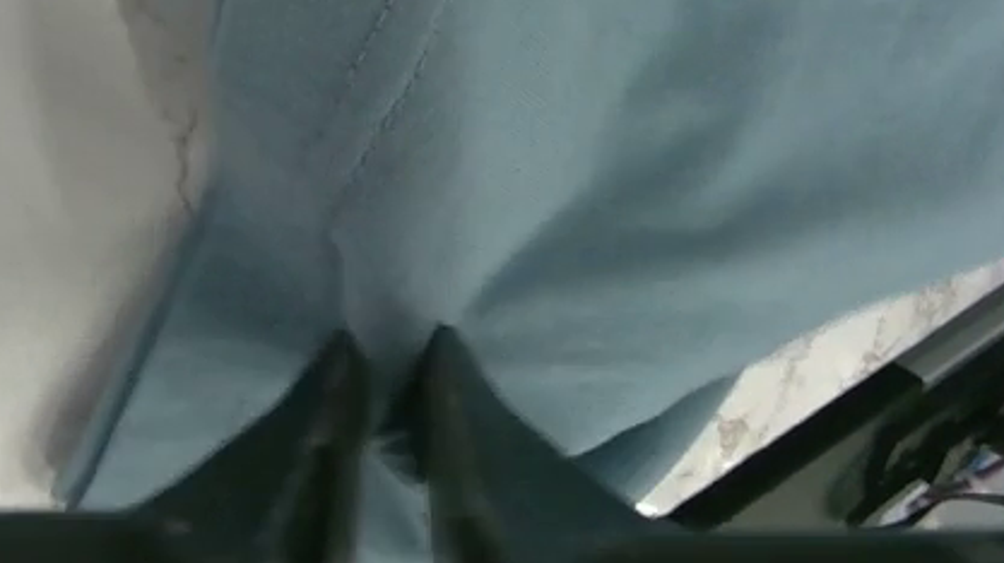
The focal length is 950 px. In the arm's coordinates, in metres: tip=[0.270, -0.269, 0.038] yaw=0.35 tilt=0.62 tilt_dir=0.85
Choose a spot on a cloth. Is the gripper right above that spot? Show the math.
Cloth: at (687, 1)
Where the gripper would land: (386, 343)
Error right in the image ~ 0.080 m
Error up in the image ~ 0.033 m
Image right, in the arm's axes = (cos(yaw), sin(yaw)) = (cos(0.35), sin(0.35)) = (0.939, 0.343)
Image up, in the arm's axes = (-sin(yaw), cos(yaw)) = (-0.343, 0.939)
Move = error right * image right + error up * image up = 0.080 * (0.939, 0.343) + 0.033 * (-0.343, 0.939) = (0.064, 0.058) m
New position = tip + move = (0.270, -0.269) + (0.064, 0.058) = (0.334, -0.211) m
Distance to move = sqrt(0.064**2 + 0.058**2) = 0.086 m
Lined up (within 0.02 m)? 0.086 >= 0.02, so no
